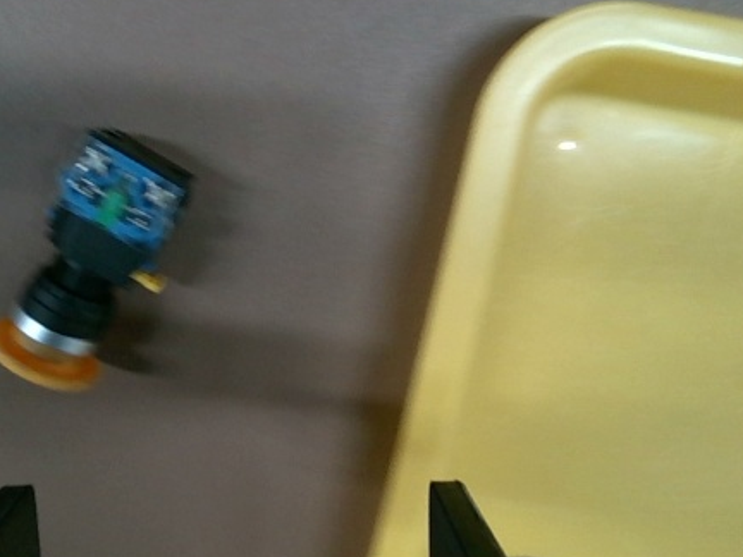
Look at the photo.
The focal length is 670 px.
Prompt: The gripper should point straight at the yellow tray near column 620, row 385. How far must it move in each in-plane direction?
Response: right 13.1 cm; up 0.5 cm

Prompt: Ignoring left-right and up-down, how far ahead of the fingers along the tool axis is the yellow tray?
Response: 6.7 cm

